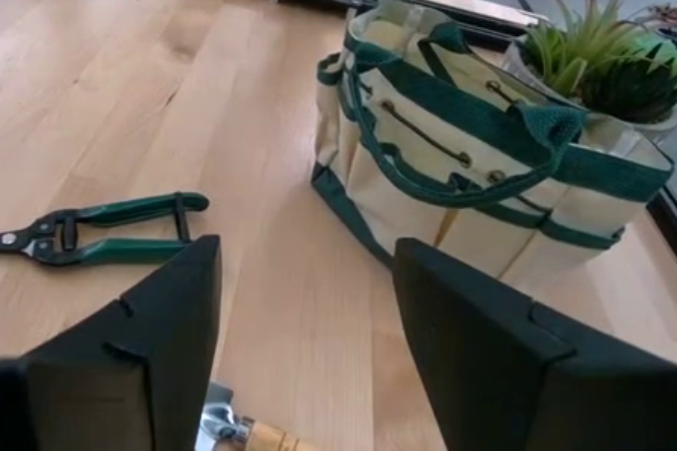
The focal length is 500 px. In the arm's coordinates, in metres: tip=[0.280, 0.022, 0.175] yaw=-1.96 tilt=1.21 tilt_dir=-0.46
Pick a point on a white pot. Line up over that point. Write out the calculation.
White pot: at (602, 50)
Going straight down, the gripper lands: below the image
Error right in the image: about 0.228 m
Error up in the image: about 0.240 m
Image right, in the arm's axes = (cos(yaw), sin(yaw)) = (cos(-1.96), sin(-1.96)) = (-0.379, -0.925)
Image up, in the arm's axes = (-sin(yaw), cos(yaw)) = (0.925, -0.379)
Move = error right * image right + error up * image up = 0.228 * (-0.379, -0.925) + 0.240 * (0.925, -0.379) = (0.136, -0.302) m
Goal = tip + move = (0.280, 0.022) + (0.136, -0.302) = (0.416, -0.280) m
Length of the move = sqrt(0.136^2 + (-0.302)^2) = 0.331 m
Lined up already (within 0.02 m)? 0.331 >= 0.02, so no
